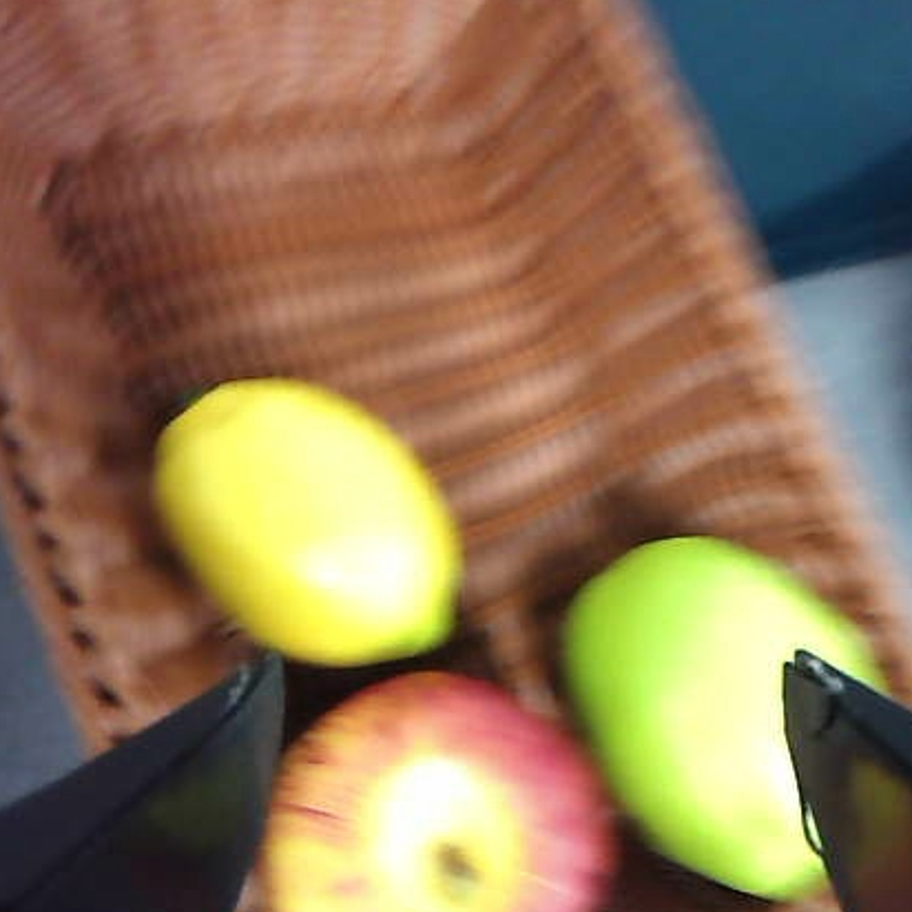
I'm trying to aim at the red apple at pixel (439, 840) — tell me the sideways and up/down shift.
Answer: 2.1 centimetres left, 7.0 centimetres down
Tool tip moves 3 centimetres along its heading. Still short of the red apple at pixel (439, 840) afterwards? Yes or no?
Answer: yes
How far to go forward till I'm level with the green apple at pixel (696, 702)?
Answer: approx. 9.4 centimetres
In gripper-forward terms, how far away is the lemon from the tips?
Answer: approx. 10.7 centimetres
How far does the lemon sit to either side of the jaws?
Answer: 5.4 centimetres left
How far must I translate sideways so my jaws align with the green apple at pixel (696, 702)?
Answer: 3.6 centimetres right
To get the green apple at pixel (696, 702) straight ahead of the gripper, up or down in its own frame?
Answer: down
